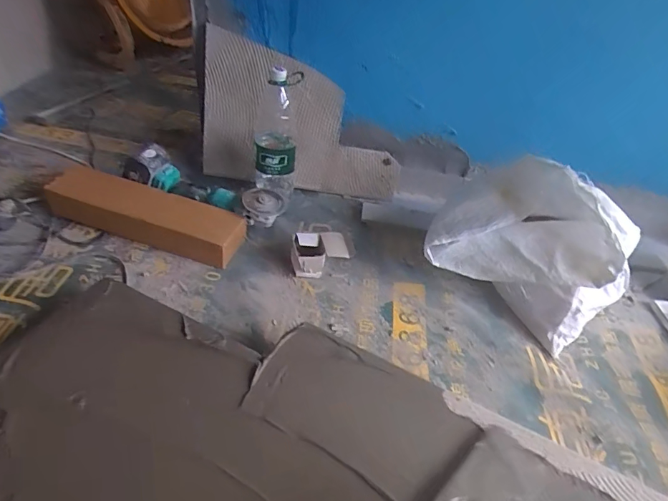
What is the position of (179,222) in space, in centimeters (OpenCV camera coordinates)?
(-30.6, -5.5, 86.9)

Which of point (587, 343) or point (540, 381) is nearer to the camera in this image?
point (540, 381)

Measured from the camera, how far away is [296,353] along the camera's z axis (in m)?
0.69

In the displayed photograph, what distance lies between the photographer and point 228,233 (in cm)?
86.8

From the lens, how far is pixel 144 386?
62.5 cm

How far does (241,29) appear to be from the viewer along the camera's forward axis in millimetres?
947

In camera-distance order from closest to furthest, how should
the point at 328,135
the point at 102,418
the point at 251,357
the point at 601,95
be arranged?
the point at 102,418, the point at 251,357, the point at 328,135, the point at 601,95

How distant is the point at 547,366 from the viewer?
806 mm

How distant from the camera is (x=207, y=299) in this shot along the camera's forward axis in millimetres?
827

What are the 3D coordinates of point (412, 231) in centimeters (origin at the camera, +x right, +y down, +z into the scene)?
(18.7, -4.6, 105.3)

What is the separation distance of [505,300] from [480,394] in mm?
212

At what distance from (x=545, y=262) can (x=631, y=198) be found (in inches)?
19.38

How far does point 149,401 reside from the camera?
61.0cm

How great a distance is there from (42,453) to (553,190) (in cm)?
91.4

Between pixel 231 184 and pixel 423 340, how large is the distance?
0.61m

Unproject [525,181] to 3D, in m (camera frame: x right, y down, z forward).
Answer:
(0.361, -0.131, 0.831)

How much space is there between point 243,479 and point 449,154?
0.87 m

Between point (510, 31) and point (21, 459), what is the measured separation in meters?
1.24

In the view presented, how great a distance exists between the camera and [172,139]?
3.779 ft

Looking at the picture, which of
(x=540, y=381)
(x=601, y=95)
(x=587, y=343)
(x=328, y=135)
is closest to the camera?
(x=540, y=381)

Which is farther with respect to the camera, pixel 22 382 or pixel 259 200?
pixel 259 200

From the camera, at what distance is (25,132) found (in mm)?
1098
